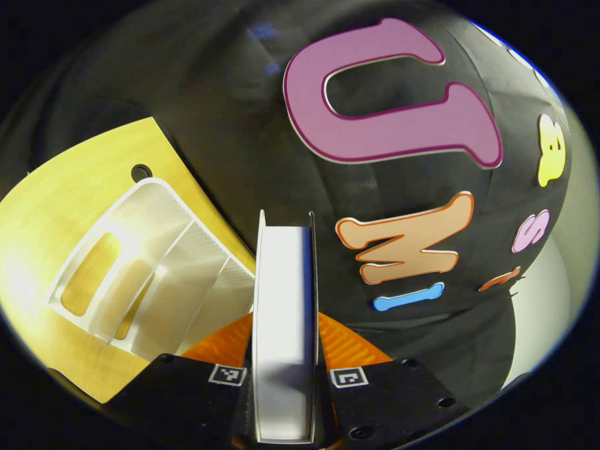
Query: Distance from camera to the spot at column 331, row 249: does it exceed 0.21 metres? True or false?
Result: true
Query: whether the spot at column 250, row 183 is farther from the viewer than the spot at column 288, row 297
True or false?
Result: true
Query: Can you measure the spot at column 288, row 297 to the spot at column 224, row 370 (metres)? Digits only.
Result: 0.061
